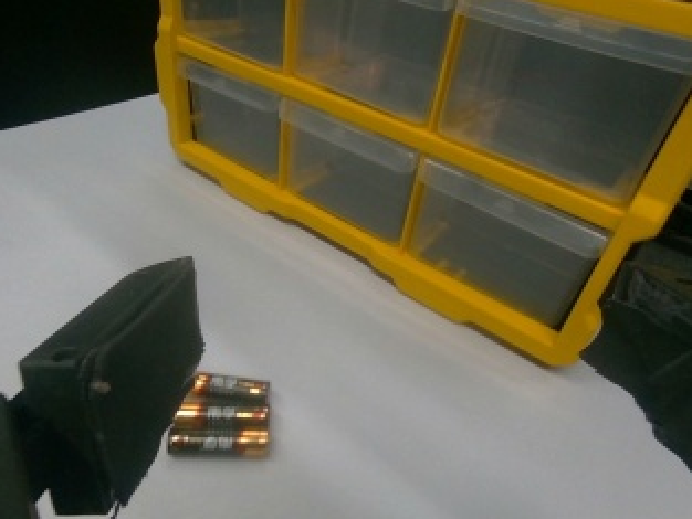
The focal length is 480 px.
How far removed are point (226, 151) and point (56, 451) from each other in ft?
1.285

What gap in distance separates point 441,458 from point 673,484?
0.128 m

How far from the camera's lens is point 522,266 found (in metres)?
0.298

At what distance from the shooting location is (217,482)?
0.233m

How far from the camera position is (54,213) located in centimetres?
38.5

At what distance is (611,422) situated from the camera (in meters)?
0.284

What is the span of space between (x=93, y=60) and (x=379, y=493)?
27.91 inches

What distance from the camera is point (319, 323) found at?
323mm

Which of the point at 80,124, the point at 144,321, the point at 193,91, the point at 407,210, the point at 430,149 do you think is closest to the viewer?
the point at 144,321

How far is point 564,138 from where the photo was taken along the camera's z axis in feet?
0.820

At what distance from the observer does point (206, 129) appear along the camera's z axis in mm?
435

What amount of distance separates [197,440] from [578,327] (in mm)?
220

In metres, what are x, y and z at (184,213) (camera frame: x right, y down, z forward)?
(-0.135, -0.039, 0.404)

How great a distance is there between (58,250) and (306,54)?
0.750ft

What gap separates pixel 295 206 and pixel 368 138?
9.8 cm

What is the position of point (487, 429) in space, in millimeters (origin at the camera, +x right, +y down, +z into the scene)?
(81, 97, 272)

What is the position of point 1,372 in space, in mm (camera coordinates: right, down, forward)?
(-192, 63, 268)

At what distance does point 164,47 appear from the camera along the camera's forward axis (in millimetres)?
402

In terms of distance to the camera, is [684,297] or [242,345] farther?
[242,345]

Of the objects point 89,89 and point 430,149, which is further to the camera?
point 89,89

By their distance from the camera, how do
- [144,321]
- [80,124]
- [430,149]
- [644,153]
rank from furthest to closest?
[80,124]
[430,149]
[644,153]
[144,321]

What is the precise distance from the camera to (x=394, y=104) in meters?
0.304
